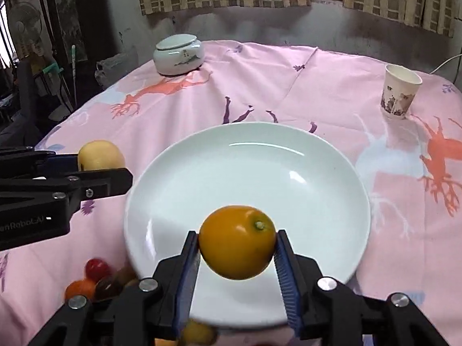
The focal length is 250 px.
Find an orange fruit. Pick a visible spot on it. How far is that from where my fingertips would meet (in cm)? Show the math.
Where the fingertips would meet: at (240, 243), depth ≈ 12.9 cm
Orange fruit: at (237, 241), depth ≈ 10.5 cm
Forward = object depth - fingertip depth = 10.5 - 12.9 = -2.4 cm
Right of the fingertips ≈ -0.2 cm
Down from the fingertips ≈ -0.8 cm
Distance = √(forward² + right² + down²) = √((-2.4)² + (-0.2)² + (-0.8)²) = 2.5 cm
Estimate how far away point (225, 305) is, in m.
0.195
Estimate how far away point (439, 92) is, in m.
0.421
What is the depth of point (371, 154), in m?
0.315
